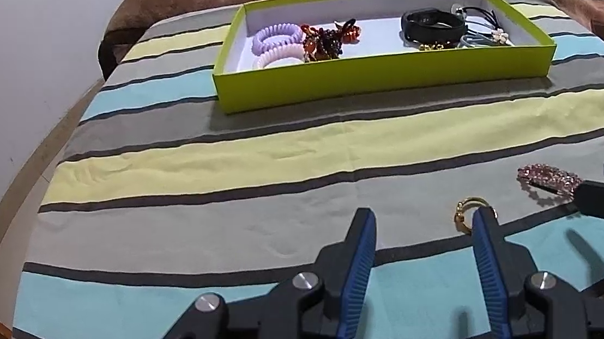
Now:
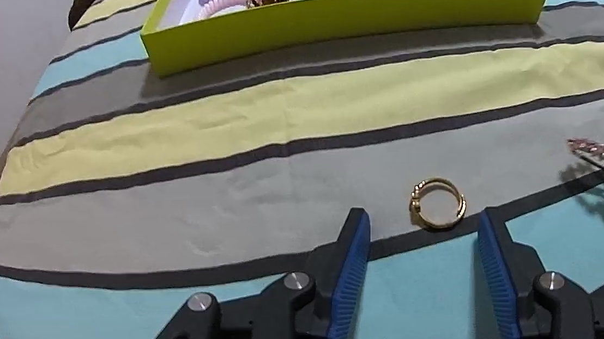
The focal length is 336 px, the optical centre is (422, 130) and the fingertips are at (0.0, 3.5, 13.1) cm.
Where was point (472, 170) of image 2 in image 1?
[502, 192]
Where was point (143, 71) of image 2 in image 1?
[207, 107]
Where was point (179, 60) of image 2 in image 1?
[246, 100]
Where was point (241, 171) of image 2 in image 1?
[315, 192]
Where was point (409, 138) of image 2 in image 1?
[451, 168]
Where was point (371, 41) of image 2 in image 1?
[412, 93]
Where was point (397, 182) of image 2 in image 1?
[444, 200]
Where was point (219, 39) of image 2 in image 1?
[283, 86]
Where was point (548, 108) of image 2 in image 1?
[557, 144]
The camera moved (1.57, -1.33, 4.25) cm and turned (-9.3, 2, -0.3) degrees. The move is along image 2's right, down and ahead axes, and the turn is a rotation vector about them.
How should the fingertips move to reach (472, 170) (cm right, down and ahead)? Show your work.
In image 1: (502, 192)
Lens distortion: small
Corrected for the turn = (502, 192) rotated by (9.3, -2, 0.3) degrees = (488, 137)
Shift in y = 137 − 170 = -33 px
Pixels from centre = 137 − 130 = 7 px
Depth = (focal length × move down − pixels from centre × move ahead) ÷ shift = (336 × (-1.33) − 7 × 4.25) ÷ (-33) = (-446.88 − 29.75) ÷ (-33) = -476.63 ÷ (-33) = 14.4 cm
Right of the camera = (x − centre x) × depth ÷ focal length = (472 − 422) × 14.4 ÷ 336 = 2.1 cm
Down from the camera = (y − centre y) × depth ÷ focal length = (170 − 130) × 14.4 ÷ 336 = 1.7 cm
Offset = (right, down, depth) − fingertips = (2.1, 1.7, 14.4) − (0.0, 3.5, 13.1) = (2.1, -1.8, 1.3) cm
Between the fingers? no
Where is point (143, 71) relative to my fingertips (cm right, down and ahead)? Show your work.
In image 1: (207, 107)
Lens distortion: too large to triangulate
Depth ≈ 16.6 cm
Right of the camera ≈ -18.9 cm
Down from the camera ≈ -4.0 cm
Offset = (right, down, depth) − fingertips = (-18.9, -4.0, 16.6) − (0.0, 3.5, 13.1) = (-18.9, -7.5, 3.5) cm
Between the fingers? no
